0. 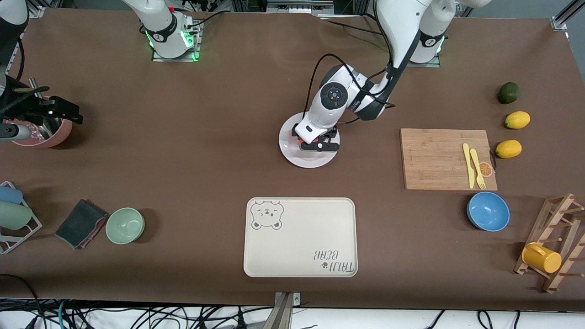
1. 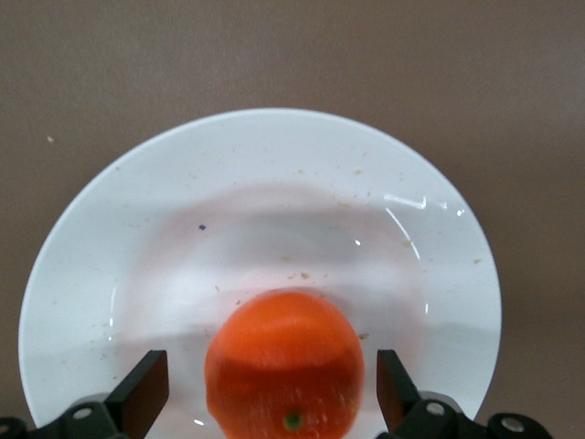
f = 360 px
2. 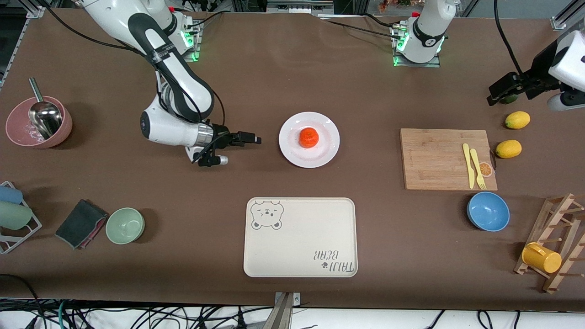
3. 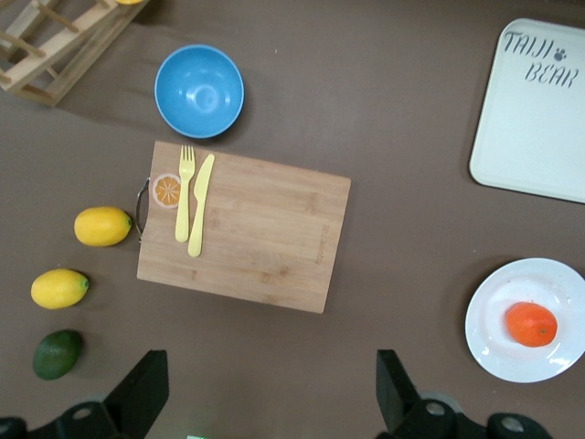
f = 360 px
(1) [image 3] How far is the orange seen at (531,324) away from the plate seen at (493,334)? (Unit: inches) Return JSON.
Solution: {"answer_in": 2.7}
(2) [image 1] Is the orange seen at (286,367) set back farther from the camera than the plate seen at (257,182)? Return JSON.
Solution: {"answer": false}
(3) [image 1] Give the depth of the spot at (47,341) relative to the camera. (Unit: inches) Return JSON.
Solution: {"answer_in": 6.1}
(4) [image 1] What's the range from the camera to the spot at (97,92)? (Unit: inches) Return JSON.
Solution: {"answer_in": 6.5}
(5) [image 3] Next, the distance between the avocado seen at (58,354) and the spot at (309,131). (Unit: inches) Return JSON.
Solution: {"answer_in": 22.1}
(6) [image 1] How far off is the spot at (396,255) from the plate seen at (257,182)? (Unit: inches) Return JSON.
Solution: {"answer_in": 3.3}
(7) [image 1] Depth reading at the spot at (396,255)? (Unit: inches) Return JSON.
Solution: {"answer_in": 7.4}
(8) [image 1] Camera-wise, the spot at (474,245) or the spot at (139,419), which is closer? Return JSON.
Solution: {"answer": "spot at (139,419)"}
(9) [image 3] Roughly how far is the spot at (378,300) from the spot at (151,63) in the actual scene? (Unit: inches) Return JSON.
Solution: {"answer_in": 21.9}
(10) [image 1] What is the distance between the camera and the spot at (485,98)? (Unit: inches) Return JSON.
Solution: {"answer_in": 7.4}
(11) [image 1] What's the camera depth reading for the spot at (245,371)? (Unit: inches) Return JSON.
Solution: {"answer_in": 5.5}
